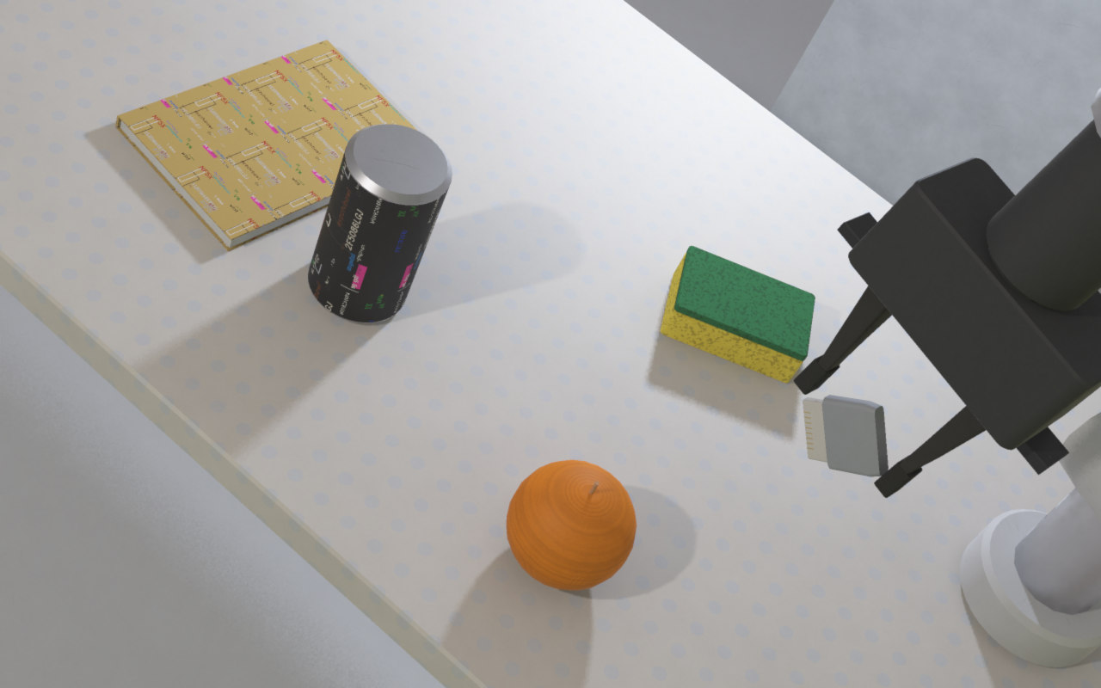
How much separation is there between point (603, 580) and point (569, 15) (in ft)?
1.82

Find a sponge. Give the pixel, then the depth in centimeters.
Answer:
(739, 314), 106.1 centimeters

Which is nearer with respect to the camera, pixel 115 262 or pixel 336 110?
pixel 115 262

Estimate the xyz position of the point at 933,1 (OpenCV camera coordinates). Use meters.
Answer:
(0.518, -0.463, 2.075)

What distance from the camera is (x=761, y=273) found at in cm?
109.4

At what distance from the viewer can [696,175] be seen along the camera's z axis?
118.9 centimetres

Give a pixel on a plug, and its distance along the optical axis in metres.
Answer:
(846,434), 0.690 metres

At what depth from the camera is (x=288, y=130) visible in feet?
3.48

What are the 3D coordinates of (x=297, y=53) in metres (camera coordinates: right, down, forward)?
(-0.184, -0.210, 1.113)

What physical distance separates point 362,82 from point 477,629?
17.15 inches

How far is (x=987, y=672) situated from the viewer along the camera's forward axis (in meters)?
0.98

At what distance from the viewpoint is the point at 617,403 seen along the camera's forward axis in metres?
1.02

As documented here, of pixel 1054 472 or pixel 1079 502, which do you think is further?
pixel 1054 472

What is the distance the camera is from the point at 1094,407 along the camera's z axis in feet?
3.84

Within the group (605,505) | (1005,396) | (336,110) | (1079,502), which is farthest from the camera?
(336,110)

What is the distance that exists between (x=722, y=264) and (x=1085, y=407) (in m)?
0.31

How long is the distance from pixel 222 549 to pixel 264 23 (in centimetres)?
79.7

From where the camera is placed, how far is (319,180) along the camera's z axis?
1042mm

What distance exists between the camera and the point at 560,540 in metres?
0.86
